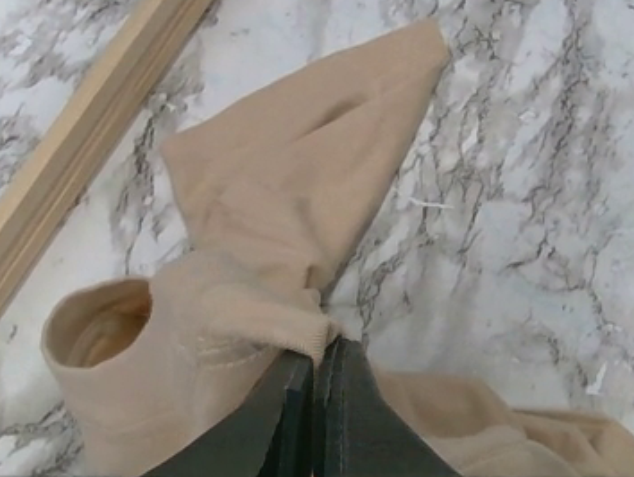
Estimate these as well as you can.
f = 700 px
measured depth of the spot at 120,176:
0.422 meters
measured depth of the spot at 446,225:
0.396 meters
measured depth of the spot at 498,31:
0.427 meters
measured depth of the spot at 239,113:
0.423 meters
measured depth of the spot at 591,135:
0.403 meters
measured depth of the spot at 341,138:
0.393 meters
